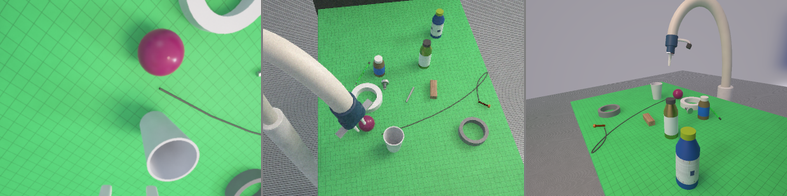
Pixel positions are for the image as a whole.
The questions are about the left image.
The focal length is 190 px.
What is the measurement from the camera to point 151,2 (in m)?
0.240

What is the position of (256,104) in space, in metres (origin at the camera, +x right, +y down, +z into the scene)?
(0.214, 0.011, 0.330)

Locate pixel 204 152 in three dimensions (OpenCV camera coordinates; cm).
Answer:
(13.5, 10.0, 35.5)

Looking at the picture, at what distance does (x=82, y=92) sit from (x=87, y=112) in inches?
1.24

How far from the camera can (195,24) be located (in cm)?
25.1

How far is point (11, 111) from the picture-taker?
264 mm

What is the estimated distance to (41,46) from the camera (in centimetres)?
23.9

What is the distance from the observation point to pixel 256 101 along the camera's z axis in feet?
1.075

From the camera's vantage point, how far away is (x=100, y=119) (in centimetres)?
29.2

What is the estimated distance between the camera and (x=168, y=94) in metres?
0.295

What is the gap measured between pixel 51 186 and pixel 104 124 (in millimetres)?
148

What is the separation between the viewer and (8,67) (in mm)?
242
